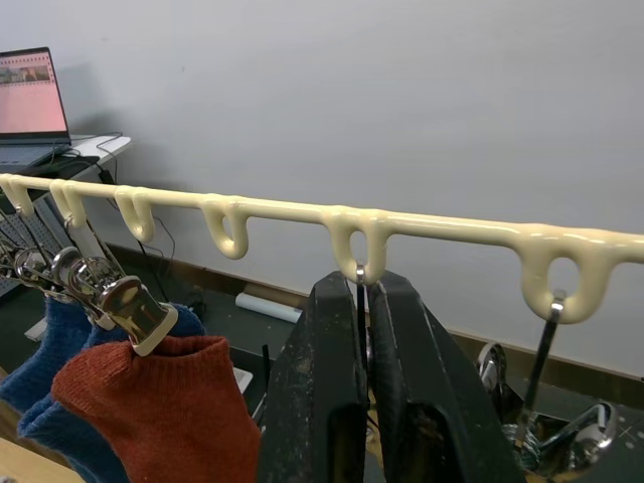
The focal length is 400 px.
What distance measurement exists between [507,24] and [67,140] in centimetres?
102.3

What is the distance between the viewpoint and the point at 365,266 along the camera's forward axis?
0.294 ft

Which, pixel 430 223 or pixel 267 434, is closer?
pixel 267 434

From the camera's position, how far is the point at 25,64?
96.0 cm

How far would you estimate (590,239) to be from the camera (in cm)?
7.4

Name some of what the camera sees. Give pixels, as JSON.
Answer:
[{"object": "metal clip", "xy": [359, 292]}]

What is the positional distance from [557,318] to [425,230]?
34 mm

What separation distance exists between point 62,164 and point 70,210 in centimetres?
97.5

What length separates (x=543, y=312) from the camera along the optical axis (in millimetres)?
82

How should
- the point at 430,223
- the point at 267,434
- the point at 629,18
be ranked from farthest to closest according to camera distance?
1. the point at 629,18
2. the point at 430,223
3. the point at 267,434

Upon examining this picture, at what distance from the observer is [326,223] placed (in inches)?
3.55

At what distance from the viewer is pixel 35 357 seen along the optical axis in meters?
0.19

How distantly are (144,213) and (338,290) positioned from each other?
0.07 m

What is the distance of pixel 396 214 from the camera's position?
0.08 meters

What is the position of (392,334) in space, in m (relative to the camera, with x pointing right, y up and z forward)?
(0.013, -0.017, 0.070)

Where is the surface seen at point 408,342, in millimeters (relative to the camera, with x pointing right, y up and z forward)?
(15, -18, 68)

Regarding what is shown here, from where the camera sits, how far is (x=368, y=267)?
3.50 inches
